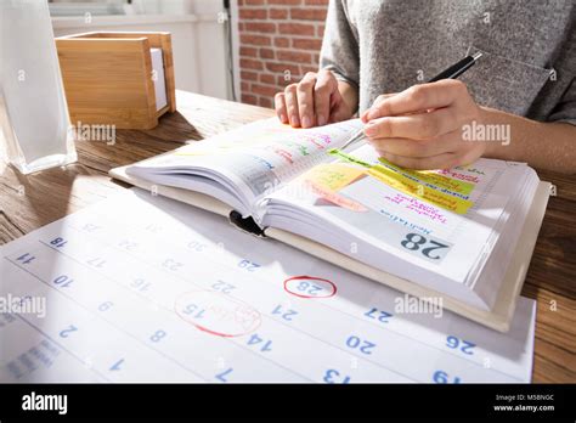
Find the distance between the wooden organizer tray and the camera. 61.4cm
Compare the pen with the spot at pixel (575, 271): which one is closer to the camera? The spot at pixel (575, 271)
I want to know how far the wooden organizer tray seen at (114, 78) is from the pen seen at (439, 77). 34.6cm
